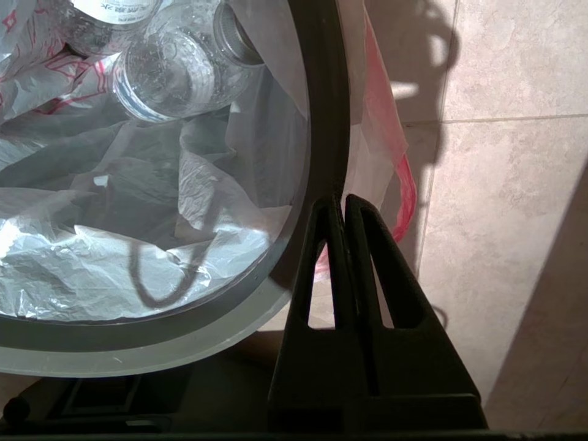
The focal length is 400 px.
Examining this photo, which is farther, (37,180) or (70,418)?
(70,418)

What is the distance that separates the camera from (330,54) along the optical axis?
117 mm

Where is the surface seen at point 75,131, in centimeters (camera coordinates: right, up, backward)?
(-14.0, 5.7, -25.7)

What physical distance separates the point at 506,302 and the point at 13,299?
0.600 metres

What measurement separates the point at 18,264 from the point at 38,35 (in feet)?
0.433

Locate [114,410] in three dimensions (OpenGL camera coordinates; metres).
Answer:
(-0.214, -0.226, -0.474)

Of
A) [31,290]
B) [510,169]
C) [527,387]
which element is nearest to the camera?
[31,290]

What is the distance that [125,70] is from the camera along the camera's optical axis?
270 mm

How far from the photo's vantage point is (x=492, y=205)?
0.476 m

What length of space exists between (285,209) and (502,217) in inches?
16.45

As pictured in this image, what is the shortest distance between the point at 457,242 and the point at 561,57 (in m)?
0.242

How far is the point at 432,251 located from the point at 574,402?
52.2cm

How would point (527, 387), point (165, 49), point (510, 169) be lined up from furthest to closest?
point (527, 387) → point (510, 169) → point (165, 49)

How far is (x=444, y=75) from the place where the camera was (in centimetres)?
38.3

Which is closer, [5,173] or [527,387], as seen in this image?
[5,173]

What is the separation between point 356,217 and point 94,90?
23.2 centimetres

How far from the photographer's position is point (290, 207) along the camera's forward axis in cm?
16.4

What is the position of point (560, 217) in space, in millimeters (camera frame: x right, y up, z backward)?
(341, 4, -484)

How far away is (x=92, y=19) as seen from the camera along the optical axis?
237mm

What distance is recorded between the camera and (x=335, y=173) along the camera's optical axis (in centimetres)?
13.9

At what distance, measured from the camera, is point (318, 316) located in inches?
24.01

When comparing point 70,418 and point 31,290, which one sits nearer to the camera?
point 31,290

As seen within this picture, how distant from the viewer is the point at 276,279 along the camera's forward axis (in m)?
0.167
